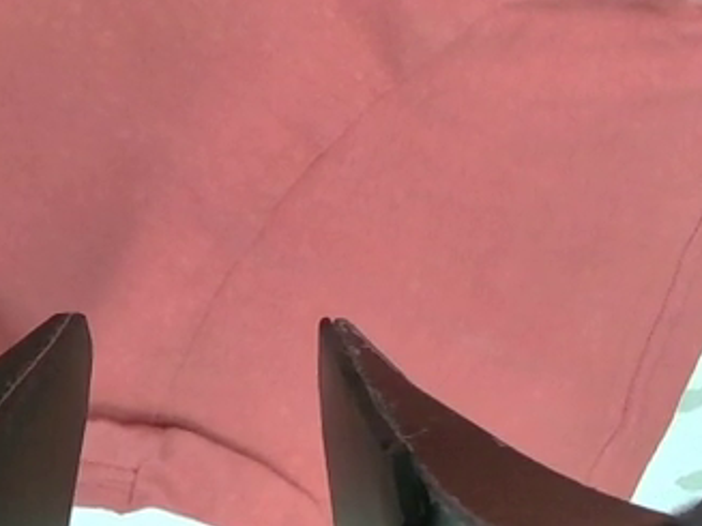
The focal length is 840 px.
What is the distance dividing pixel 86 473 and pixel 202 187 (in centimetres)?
9.5

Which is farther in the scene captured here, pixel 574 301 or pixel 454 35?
pixel 574 301

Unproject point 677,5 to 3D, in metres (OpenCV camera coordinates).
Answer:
(0.092, -0.073, 0.243)

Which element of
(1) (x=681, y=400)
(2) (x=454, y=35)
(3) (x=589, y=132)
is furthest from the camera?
(1) (x=681, y=400)

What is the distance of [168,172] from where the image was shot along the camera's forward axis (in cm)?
21.7

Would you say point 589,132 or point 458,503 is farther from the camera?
point 589,132

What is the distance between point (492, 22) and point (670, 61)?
0.058m

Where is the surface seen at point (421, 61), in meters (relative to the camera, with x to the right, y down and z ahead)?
(0.019, -0.055, 0.226)

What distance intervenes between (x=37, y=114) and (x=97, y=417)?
92mm

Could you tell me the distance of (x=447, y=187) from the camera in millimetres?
244

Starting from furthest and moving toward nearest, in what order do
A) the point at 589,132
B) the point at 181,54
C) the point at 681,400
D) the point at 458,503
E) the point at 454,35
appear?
the point at 681,400, the point at 589,132, the point at 454,35, the point at 181,54, the point at 458,503

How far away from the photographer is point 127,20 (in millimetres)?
198

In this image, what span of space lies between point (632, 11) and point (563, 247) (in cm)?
7.2

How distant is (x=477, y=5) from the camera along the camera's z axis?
0.736ft

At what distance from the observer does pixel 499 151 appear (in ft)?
0.803

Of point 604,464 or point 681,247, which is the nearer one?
point 681,247

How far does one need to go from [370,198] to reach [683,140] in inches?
3.89

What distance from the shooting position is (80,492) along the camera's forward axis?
0.249m

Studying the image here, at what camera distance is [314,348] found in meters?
0.253

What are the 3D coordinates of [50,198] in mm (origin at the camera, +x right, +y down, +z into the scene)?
(-78, -17, 210)

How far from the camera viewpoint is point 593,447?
0.302m

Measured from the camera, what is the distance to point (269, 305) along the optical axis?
243 mm
